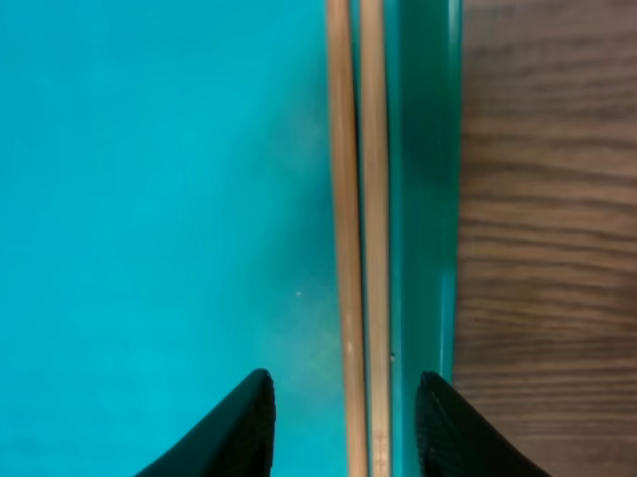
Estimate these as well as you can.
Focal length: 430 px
Work out how far the point at <181, 76> is from the camera's viewpoint. (in centimeters) Number only.
12.5

Work out how far the point at <584, 249> is from the camera's viewpoint. (in centimeters) Number only.
12.8

Work out how far the point at <220, 316> is from the camera's viewpoint. (in centimeters) Number only.
15.1

Work out how far the point at <370, 306> is from the camera's viewpoint. (in centimeters) Number only.
13.8

Work out how far the point at <251, 160> is from the camera's viewpoint. (in centimeters) Number only.
13.1

Work out how far the point at <323, 41> is from the camera's viewpoint. (in centimeters) Number only.
11.5

Can you measure the point at <370, 306> to the point at <181, 76>, in centimeters? Number only.
8.9

